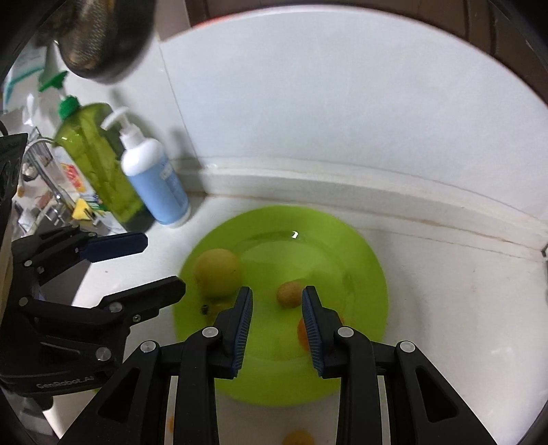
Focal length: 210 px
Does the surface at (x=214, y=303) sit beyond the 400 mm mark from the camera? Format: JSON
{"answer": false}
I want to know how far the surface at (x=368, y=388) is from the surface at (x=335, y=164). (in mm) Format: JSON
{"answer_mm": 243}
In this picture, how far from the camera is the surface at (x=309, y=113), in mm? Format: JSON
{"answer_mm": 199}
Length of the straight line joining the surface at (x=325, y=384) and the surface at (x=309, y=113), in mm? Format: JSON
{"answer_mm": 263}
Distance of the surface at (x=335, y=164) from camera < 600 mm? Format: JSON
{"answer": true}
Please give distance of the surface at (x=214, y=303) from the surface at (x=382, y=170). (in mm) Format: JSON
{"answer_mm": 242}
The surface at (x=448, y=172) is how far from the camera, in mm? Format: JSON
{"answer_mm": 192}
